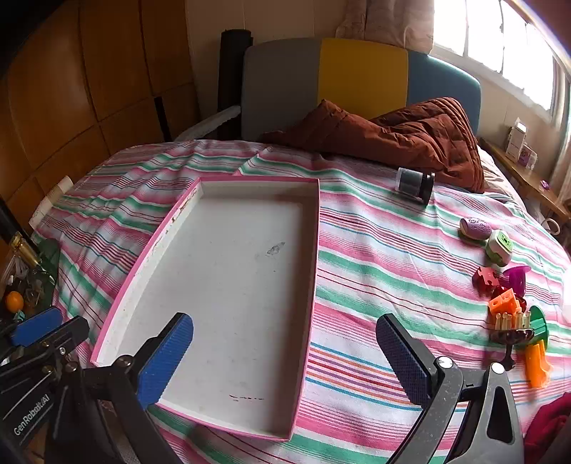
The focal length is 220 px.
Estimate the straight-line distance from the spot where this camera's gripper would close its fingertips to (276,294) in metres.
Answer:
0.077

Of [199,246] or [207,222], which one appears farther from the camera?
[207,222]

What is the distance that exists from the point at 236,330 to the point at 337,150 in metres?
0.367

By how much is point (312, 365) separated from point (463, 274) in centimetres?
23.2

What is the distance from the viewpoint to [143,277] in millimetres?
212

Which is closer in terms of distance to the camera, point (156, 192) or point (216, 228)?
point (216, 228)

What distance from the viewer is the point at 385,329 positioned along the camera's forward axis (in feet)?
0.319

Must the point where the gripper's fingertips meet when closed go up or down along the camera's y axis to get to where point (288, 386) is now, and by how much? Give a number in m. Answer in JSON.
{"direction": "down", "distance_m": 0.070}

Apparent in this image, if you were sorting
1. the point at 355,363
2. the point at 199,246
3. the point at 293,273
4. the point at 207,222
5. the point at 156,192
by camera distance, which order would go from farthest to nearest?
1. the point at 156,192
2. the point at 207,222
3. the point at 199,246
4. the point at 293,273
5. the point at 355,363

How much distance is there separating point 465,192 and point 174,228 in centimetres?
55.1

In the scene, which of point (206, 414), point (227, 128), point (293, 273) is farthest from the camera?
point (227, 128)

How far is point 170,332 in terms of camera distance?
86 mm

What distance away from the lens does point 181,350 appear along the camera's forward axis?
0.299 ft

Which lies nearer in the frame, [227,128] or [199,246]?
[199,246]

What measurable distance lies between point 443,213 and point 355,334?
0.275 m

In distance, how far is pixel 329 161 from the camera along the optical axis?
1.260ft

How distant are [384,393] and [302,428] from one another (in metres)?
0.072

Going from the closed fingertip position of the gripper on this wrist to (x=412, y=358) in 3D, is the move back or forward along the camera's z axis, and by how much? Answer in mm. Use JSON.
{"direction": "back", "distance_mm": 60}

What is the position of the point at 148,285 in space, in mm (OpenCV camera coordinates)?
(-156, 41, 215)

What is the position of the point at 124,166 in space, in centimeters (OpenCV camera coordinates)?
(-49.2, -25.5, 50.6)

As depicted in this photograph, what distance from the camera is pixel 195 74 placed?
101.1 cm

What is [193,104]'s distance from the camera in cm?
112.5

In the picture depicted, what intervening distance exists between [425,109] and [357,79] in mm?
373

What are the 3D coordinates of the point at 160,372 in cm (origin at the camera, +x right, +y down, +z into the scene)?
(-5.0, 5.0, 6.8)

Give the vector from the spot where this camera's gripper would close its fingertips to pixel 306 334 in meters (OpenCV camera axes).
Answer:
(0.016, 0.029, 0.032)

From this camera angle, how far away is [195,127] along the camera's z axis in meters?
0.706

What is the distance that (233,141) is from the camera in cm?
49.3
